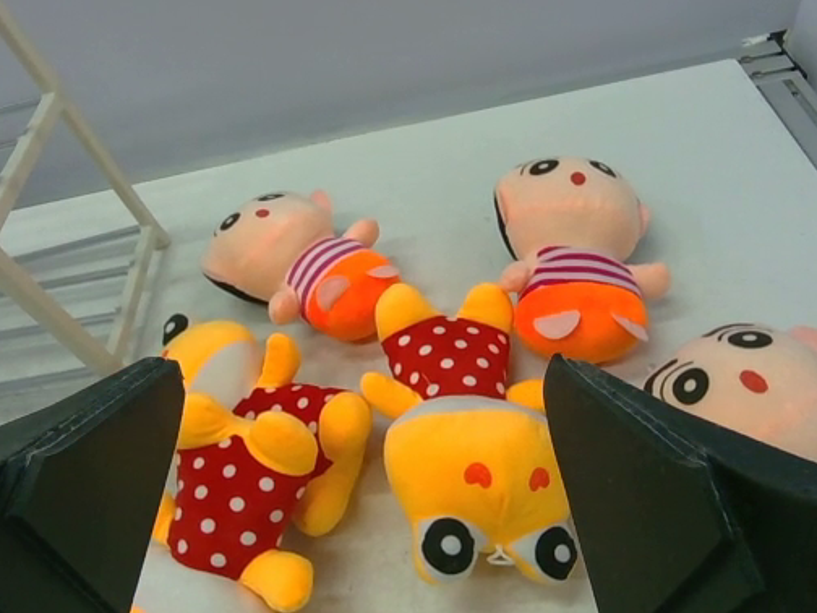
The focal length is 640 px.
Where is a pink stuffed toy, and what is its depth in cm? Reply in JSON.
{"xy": [761, 381], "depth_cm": 32.7}
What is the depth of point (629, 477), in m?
0.103
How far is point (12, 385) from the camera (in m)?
0.584
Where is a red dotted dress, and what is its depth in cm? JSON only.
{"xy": [234, 505], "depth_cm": 36.2}
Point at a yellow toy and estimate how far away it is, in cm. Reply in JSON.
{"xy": [472, 471], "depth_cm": 34.7}
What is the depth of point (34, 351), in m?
0.624
